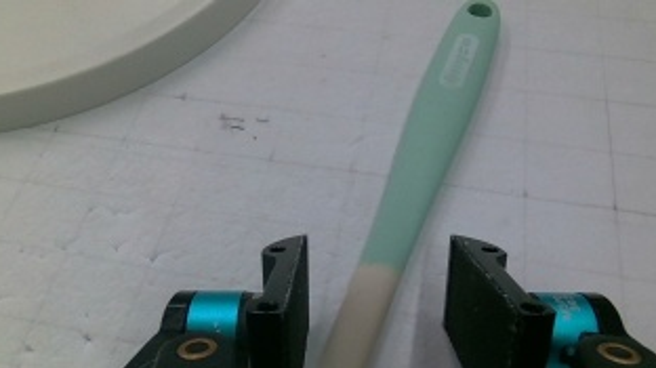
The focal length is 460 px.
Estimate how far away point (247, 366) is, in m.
0.075
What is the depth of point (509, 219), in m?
0.121
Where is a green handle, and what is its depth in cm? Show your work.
Position in the image: (446, 97)
Opposite edges: (406, 123), (459, 145)
Span in the image = √((459 − 406)² + (145 − 123)²) = 57 px
Physical span ≈ 1.6 cm
Distance from the camera = focal length × physical span / span in the image = 460 × 1.6 / 57 = 12.9 cm
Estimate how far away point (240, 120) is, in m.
0.140
